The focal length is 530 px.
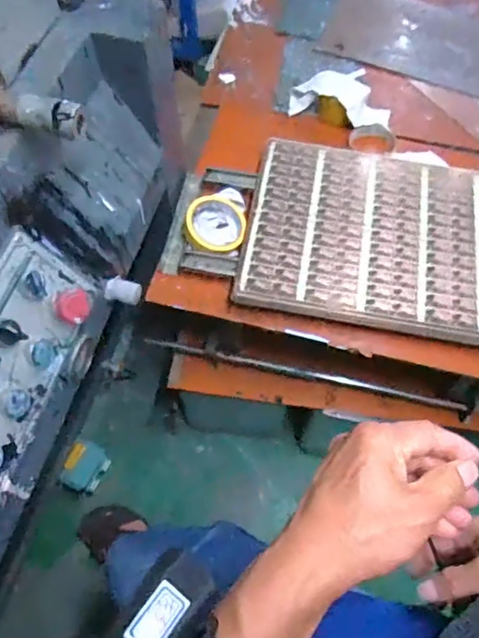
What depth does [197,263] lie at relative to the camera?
2.636ft

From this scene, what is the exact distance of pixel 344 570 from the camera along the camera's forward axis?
27.1cm

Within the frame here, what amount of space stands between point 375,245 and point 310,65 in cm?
47.5

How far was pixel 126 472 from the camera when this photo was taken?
1258 mm

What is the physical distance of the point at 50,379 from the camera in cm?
59.2

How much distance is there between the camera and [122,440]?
1.274 metres

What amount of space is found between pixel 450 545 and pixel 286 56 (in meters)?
0.933

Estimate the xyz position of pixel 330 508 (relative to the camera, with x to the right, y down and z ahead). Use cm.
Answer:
(4.9, 10.1, 28.5)

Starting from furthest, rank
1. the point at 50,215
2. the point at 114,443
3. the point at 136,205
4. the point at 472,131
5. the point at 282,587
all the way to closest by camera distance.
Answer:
the point at 114,443 > the point at 472,131 > the point at 136,205 > the point at 50,215 > the point at 282,587

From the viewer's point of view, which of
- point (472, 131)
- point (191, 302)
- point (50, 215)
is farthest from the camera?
point (472, 131)

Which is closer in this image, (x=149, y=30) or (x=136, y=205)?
(x=149, y=30)

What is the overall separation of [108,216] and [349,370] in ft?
1.774

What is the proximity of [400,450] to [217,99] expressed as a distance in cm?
84.3

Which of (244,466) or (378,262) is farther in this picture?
(244,466)

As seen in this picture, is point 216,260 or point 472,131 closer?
point 216,260

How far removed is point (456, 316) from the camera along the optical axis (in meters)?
0.728

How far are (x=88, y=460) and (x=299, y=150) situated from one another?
810mm

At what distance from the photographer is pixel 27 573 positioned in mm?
1143

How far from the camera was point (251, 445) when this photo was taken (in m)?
1.318

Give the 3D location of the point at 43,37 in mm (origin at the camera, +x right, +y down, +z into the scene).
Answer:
(-219, -315, 592)

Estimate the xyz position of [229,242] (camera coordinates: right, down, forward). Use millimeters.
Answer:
(-15, -120, 831)

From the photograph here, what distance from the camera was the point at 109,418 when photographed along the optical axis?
1260mm

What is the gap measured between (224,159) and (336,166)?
192 mm
